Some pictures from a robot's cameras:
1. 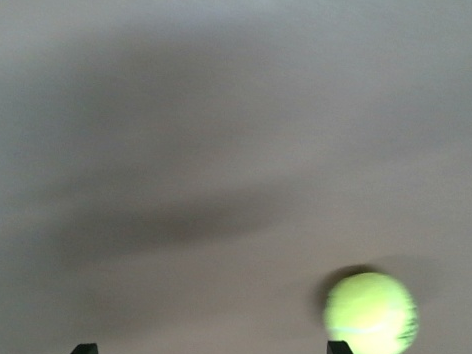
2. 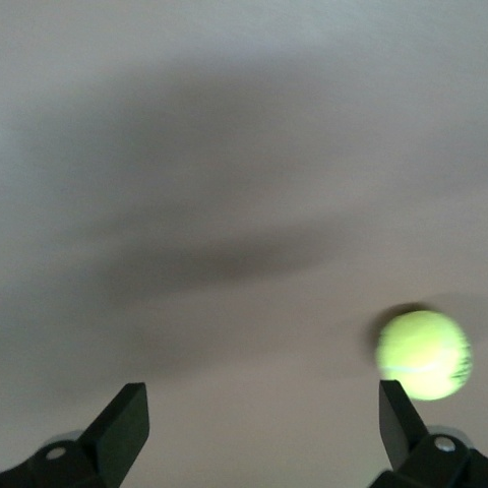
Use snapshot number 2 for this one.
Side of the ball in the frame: right.
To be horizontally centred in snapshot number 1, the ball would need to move left.
